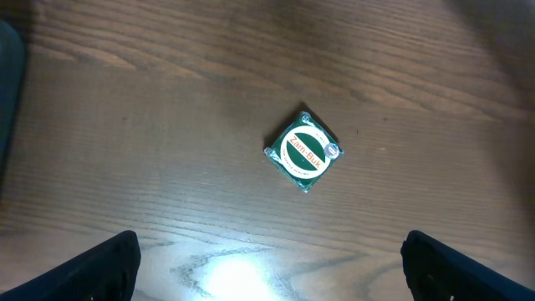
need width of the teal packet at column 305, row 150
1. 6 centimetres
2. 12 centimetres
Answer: 1. 6 centimetres
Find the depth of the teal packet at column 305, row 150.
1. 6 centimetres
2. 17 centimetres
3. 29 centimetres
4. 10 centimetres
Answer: 3. 29 centimetres
